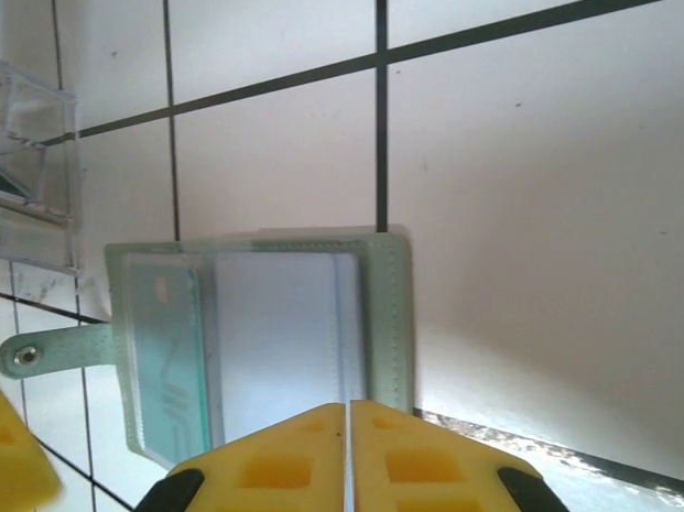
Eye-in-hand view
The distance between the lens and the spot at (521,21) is 0.10 m.
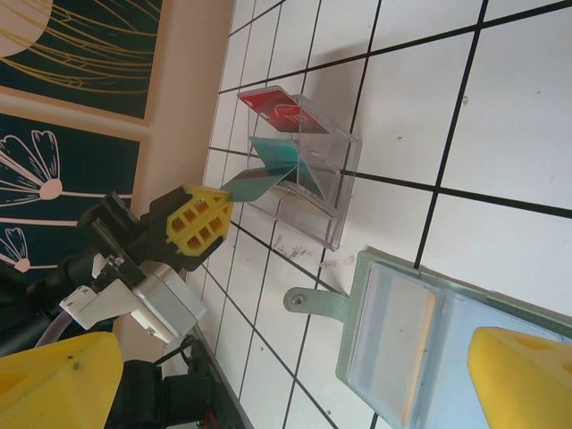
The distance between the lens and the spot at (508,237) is 0.18 m.
